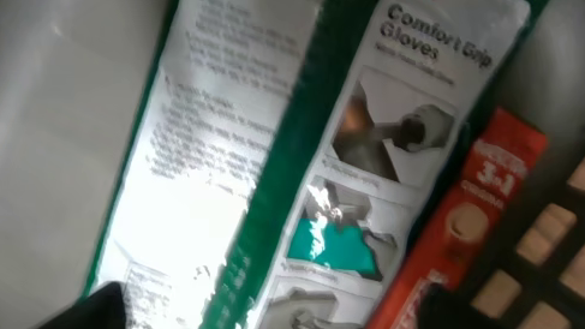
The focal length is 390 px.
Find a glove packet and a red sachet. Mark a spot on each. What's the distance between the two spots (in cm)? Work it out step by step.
Glove packet: pixel (363, 178), depth ≈ 16.8 cm
Red sachet: pixel (447, 251), depth ≈ 17.9 cm
Offset across the image ≈ 5.4 cm
Depth offset = 17.9 − 16.8 = 1.1 cm
Total distance = √(offset across the image² + depth offset²) = √(5.4² + 1.1²) = 5.5 cm
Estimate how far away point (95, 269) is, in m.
0.178
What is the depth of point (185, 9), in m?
0.149
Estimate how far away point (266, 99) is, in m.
0.157
